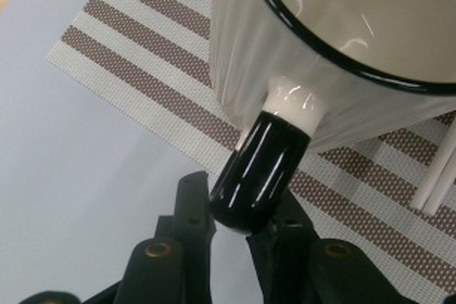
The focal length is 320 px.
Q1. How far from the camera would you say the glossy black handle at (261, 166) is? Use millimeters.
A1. 66

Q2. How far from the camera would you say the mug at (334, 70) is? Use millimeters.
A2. 54

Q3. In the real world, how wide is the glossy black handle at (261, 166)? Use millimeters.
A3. 13

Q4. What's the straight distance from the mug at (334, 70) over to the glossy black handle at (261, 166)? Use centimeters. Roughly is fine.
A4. 2

